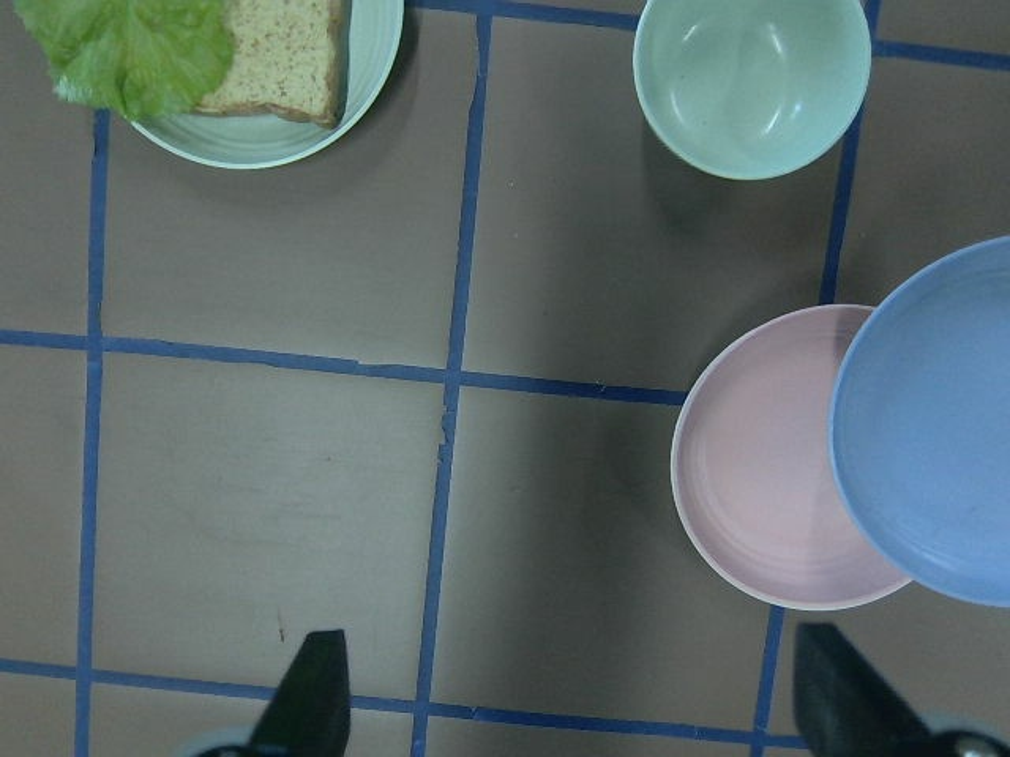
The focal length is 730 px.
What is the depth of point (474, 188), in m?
0.480
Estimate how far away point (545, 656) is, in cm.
51.9
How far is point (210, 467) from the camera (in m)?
0.503
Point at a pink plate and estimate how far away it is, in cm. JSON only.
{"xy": [763, 511], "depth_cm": 50.0}
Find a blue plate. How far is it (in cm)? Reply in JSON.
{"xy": [920, 402], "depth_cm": 46.4}
